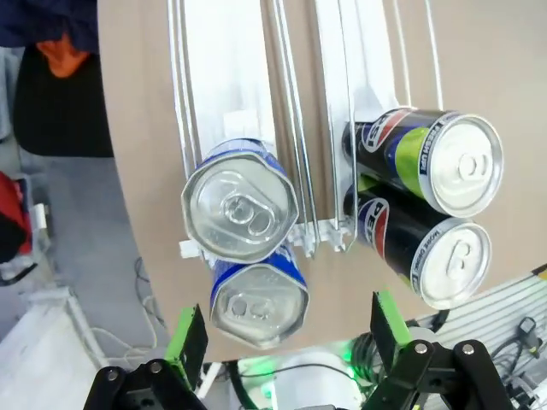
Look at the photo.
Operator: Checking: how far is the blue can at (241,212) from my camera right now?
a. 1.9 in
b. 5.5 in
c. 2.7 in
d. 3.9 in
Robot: b.
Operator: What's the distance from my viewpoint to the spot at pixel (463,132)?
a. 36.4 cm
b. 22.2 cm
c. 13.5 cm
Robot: c.
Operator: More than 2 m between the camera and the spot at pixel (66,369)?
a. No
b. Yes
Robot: a.
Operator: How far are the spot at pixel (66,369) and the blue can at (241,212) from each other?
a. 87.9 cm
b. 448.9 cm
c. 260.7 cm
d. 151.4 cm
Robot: d.
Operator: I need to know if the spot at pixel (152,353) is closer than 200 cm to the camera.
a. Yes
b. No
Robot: a.
